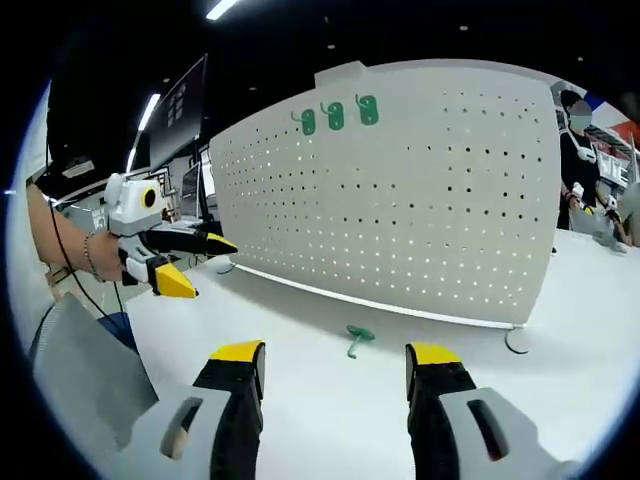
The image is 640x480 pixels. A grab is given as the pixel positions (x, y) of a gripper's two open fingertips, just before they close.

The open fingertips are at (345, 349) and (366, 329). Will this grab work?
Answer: Yes

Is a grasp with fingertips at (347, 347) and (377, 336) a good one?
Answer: No

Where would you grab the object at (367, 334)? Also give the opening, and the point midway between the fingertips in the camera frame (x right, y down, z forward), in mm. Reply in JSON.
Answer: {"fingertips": [[344, 342], [374, 332]], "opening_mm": 47, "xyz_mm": [41, 134, 287]}

